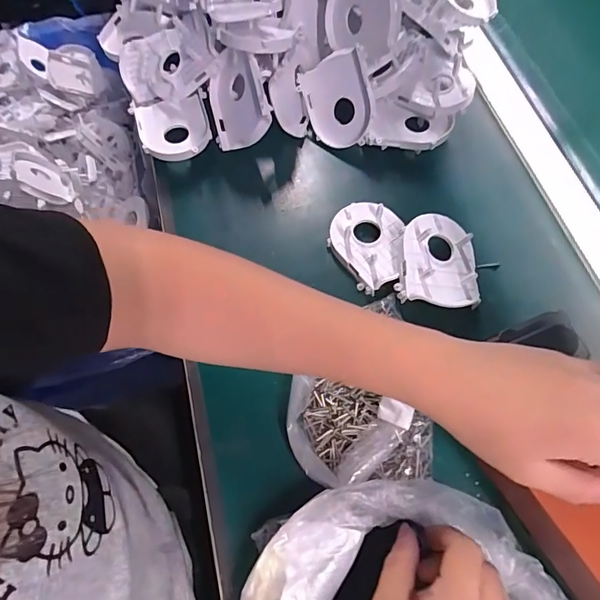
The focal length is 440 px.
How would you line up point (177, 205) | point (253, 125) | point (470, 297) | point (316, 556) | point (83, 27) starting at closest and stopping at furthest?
point (316, 556)
point (470, 297)
point (253, 125)
point (177, 205)
point (83, 27)

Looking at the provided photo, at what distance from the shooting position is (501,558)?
0.266 m

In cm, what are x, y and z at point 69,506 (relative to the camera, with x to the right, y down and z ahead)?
(-11.5, 10.3, 21.9)

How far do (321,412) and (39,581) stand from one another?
19.0 cm

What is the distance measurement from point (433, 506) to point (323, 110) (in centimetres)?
35.4

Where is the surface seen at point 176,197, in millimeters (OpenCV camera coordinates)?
(-121, -101, 433)

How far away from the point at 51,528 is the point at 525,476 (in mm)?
237

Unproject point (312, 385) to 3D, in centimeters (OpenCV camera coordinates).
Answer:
(0.9, 6.4, 33.0)

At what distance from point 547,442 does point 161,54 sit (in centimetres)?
44.4

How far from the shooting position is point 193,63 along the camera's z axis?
0.399 m

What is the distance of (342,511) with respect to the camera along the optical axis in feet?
0.885

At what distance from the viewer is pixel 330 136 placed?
42.9 centimetres

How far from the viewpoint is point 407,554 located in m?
0.252

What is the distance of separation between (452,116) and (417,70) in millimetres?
57

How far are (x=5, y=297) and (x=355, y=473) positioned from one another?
8.89 inches

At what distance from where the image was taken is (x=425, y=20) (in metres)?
0.405

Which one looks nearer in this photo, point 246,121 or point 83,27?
point 246,121

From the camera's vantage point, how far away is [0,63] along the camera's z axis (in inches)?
26.45

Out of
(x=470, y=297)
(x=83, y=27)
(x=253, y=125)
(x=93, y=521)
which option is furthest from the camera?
(x=83, y=27)

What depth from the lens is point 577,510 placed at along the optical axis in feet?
0.778

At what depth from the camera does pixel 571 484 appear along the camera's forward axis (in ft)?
0.740

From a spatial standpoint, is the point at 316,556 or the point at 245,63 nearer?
the point at 316,556

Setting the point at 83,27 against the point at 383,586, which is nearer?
the point at 383,586
